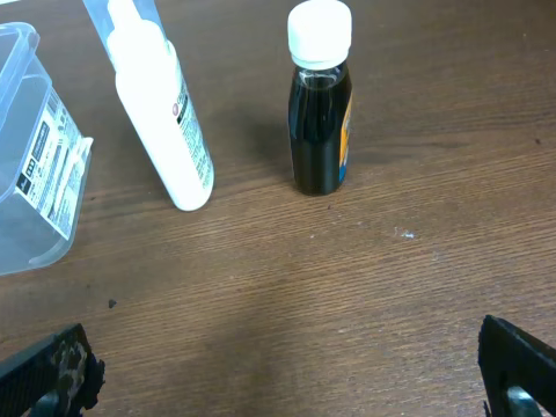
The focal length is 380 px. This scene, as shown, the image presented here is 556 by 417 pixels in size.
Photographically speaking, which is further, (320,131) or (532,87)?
(532,87)

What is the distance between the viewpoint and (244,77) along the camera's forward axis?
13.30 inches

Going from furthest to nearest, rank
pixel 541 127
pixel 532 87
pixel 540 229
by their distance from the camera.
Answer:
pixel 532 87 → pixel 541 127 → pixel 540 229

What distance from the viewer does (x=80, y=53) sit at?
39.3cm

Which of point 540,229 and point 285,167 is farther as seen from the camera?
point 285,167

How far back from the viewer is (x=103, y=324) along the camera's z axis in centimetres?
21.3

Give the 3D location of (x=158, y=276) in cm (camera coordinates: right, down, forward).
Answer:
(-7.3, 4.1, 22.8)

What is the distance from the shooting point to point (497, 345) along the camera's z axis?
8.1 cm

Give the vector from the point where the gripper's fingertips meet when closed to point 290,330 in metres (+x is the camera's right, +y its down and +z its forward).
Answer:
(0.009, 0.031, 0.106)

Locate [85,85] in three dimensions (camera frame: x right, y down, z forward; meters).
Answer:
(-0.188, -0.120, 0.358)

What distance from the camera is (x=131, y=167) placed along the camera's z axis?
0.28m

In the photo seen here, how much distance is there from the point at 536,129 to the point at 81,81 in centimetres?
39.3

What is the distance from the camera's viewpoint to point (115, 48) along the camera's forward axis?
0.17 meters

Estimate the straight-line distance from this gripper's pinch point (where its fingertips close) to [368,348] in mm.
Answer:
115

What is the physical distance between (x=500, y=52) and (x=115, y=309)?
359 millimetres

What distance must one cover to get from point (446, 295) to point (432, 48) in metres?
0.24

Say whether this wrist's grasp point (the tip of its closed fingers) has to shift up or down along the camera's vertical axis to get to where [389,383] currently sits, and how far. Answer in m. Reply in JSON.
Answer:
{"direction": "down", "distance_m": 0.050}

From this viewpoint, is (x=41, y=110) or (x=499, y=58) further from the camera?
(x=499, y=58)

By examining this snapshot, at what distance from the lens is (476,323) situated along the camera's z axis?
0.637ft

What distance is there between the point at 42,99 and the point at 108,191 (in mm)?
79

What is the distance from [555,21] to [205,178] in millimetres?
345

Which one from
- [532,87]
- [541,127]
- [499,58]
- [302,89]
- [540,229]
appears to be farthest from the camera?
[499,58]

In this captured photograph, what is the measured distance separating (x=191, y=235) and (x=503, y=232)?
0.19 metres

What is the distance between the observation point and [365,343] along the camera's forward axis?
194 mm

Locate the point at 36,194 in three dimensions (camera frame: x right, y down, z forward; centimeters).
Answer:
(-13.8, -0.8, 20.9)

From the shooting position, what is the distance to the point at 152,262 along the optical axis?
0.23 m

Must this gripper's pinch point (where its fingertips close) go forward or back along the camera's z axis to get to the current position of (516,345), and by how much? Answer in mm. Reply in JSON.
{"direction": "back", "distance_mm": 18}
